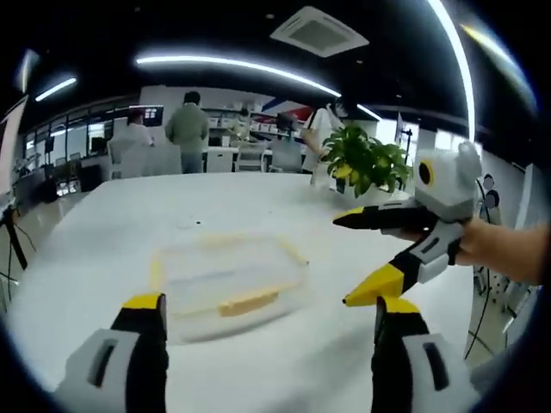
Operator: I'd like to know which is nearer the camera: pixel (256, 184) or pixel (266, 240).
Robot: Pixel (266, 240).
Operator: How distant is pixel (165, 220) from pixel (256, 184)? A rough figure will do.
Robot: Approx. 495 millimeters.
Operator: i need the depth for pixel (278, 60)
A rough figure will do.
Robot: Approx. 3040 millimeters.
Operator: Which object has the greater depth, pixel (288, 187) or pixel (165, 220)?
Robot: Pixel (288, 187).
